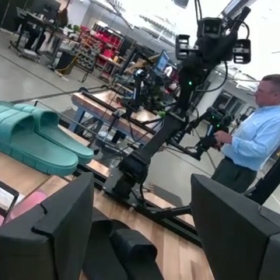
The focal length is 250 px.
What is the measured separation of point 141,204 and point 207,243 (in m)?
0.76

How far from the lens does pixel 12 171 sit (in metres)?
0.43

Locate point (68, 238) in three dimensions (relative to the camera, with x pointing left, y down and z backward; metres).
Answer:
(0.020, 0.028, -0.069)

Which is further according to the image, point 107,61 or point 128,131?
point 107,61

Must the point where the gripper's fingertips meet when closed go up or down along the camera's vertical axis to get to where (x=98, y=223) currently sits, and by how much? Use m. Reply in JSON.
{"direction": "down", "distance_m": 0.176}

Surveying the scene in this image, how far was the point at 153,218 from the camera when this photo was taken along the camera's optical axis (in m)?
0.82

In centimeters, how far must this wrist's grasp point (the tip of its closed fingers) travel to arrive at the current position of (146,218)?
74.5

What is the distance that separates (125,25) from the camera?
4.77m

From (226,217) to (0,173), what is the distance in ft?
1.41

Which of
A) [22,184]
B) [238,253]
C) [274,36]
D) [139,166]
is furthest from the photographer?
[274,36]

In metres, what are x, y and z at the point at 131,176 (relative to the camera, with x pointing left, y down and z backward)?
(0.030, 0.116, -0.806)

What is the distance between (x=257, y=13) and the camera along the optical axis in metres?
4.31

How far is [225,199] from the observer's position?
0.264ft

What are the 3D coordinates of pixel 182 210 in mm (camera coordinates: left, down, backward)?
(-133, 226, -807)

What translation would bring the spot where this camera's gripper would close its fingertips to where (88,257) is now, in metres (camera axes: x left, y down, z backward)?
(0.114, 0.232, -0.418)

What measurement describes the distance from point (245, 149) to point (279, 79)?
55.8 cm

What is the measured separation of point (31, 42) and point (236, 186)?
4685mm

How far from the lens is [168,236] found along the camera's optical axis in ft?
2.60

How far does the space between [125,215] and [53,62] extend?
4.83m

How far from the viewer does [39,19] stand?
15.352ft

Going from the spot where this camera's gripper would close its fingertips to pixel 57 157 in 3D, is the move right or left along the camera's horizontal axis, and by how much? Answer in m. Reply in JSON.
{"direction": "left", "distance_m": 0.168}

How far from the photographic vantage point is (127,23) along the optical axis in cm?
471.4

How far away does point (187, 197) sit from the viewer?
312.1cm

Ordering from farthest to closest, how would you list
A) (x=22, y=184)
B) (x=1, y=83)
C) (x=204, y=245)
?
(x=1, y=83), (x=22, y=184), (x=204, y=245)

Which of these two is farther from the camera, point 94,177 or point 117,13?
point 117,13

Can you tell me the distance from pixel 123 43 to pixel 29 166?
4.73 m
